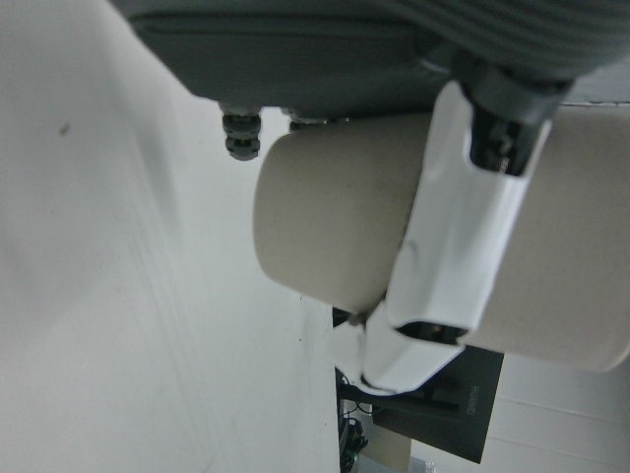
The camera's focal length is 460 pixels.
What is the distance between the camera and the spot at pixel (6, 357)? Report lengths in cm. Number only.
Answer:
21.0
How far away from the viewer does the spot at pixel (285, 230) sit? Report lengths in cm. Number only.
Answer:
11.7
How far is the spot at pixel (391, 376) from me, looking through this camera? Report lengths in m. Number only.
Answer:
0.102
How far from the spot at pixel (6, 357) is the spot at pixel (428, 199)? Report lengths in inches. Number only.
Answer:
8.6
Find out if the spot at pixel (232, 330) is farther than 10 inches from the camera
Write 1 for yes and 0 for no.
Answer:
1
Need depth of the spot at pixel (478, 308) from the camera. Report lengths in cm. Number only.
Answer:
8.6
